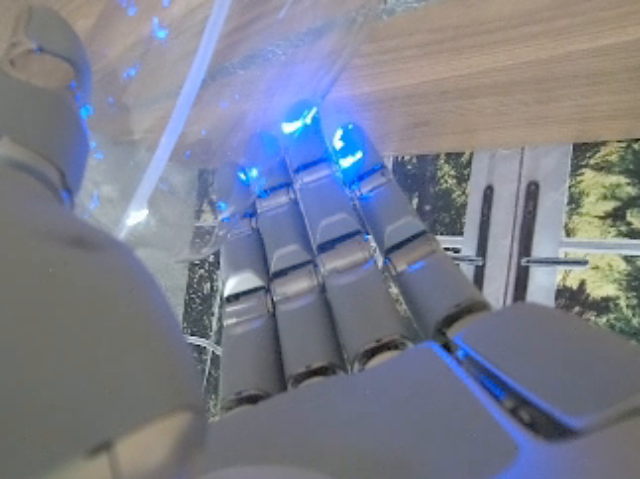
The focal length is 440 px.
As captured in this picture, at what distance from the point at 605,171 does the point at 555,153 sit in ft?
0.16

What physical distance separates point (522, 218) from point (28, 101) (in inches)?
18.42

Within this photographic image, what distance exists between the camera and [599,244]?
420mm

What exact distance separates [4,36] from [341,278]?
480 millimetres

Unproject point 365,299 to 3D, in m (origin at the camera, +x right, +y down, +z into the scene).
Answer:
(0.011, 0.014, 0.110)

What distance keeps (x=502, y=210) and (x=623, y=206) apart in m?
0.10

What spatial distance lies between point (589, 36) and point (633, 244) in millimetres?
198

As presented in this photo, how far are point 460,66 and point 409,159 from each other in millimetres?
232

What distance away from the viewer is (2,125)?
0.245 feet

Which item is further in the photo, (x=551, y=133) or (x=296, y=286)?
(x=551, y=133)

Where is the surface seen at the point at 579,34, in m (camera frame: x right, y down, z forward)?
(0.157, -0.114, 0.287)

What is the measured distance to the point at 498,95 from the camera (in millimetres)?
381

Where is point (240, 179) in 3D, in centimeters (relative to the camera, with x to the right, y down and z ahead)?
(-2.7, -1.8, 15.0)

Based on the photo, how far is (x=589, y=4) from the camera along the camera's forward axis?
26.2 cm

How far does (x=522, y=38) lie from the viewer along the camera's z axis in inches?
11.83

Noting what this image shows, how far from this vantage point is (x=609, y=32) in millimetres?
281

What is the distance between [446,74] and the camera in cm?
35.9

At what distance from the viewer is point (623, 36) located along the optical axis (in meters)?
0.28

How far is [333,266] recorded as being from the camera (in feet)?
0.40
